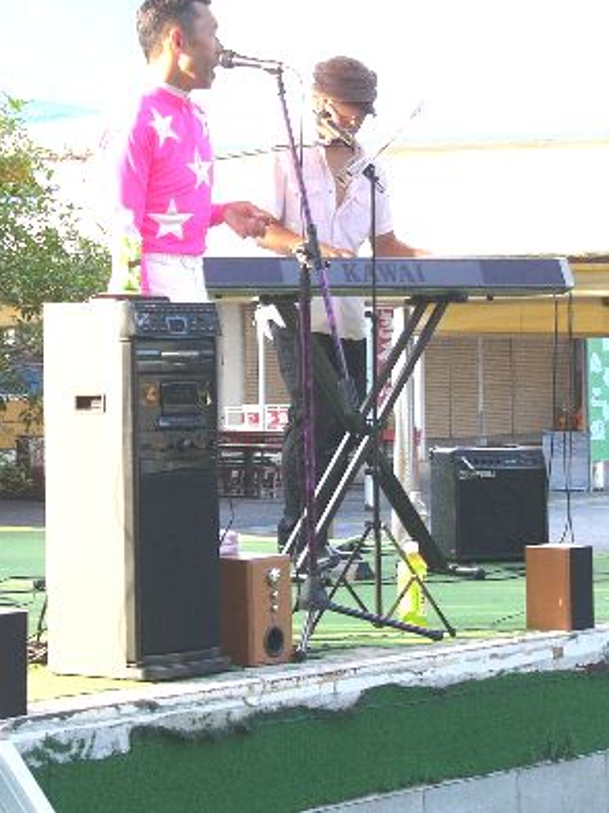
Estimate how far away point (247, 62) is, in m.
7.525
